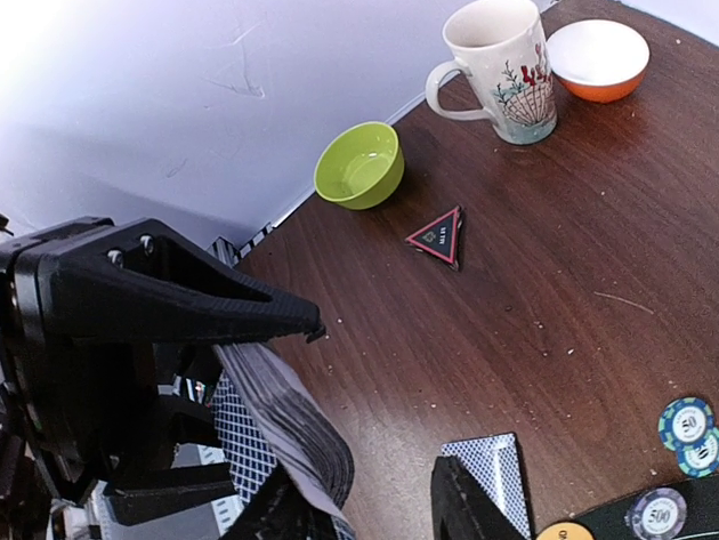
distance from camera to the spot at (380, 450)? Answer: 33 cm
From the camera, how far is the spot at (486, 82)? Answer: 31 cm
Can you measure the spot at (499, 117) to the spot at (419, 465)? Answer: 34 cm
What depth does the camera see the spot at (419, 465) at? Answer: 30 cm
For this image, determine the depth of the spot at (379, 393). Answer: 36 cm
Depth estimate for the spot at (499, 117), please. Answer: 35 cm
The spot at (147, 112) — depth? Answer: 43 cm
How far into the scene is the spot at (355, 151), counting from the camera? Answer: 47 cm
